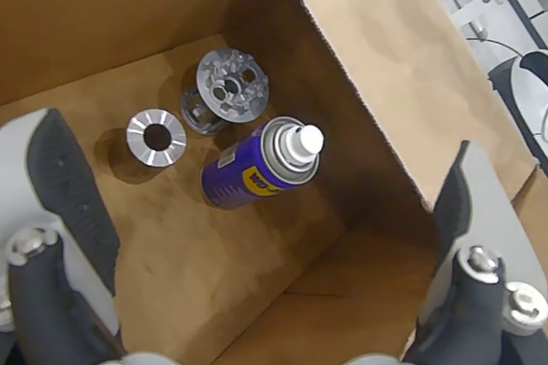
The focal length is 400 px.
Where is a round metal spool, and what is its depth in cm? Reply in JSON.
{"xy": [233, 84], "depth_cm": 30.3}
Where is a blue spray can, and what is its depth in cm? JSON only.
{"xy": [277, 158], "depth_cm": 23.8}
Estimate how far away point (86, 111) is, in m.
0.287
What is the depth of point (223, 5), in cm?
31.0
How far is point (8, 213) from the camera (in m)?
0.075
